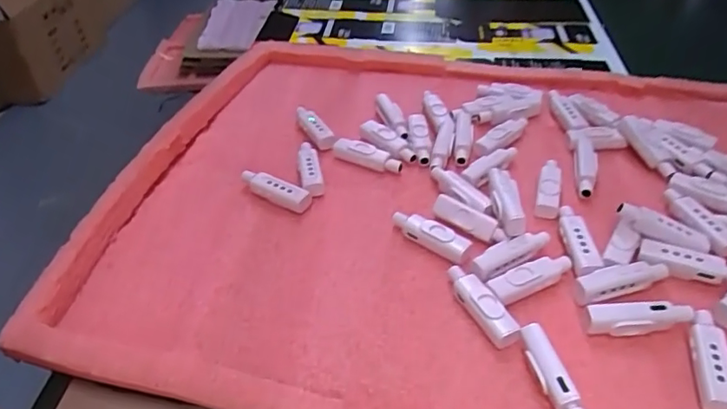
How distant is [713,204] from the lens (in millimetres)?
367

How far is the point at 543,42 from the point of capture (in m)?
0.630

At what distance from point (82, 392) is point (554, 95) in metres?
0.414

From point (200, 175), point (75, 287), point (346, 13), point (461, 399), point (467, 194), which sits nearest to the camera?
point (461, 399)

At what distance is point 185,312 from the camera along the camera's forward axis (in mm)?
312

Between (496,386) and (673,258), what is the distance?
0.143 meters

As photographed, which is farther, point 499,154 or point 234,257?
point 499,154

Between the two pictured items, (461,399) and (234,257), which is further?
(234,257)

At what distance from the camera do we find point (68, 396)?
29.5cm

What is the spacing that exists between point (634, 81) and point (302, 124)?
0.308 metres

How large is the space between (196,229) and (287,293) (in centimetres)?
9.1

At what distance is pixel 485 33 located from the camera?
65.7 cm

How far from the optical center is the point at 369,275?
337 mm

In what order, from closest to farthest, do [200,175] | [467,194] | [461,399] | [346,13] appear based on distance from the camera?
[461,399]
[467,194]
[200,175]
[346,13]

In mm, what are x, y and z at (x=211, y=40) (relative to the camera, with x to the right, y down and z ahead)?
(-374, -403, 1341)

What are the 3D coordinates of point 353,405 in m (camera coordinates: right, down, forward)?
(-0.005, 0.099, 0.269)

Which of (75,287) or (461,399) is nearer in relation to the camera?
(461,399)

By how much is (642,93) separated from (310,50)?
32.2 cm

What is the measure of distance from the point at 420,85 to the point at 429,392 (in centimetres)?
35.1

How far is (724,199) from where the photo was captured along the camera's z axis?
368 mm

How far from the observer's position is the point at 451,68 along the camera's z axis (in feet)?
1.738

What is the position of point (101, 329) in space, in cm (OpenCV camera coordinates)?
(-14.1, 6.7, 29.4)

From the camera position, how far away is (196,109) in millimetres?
453
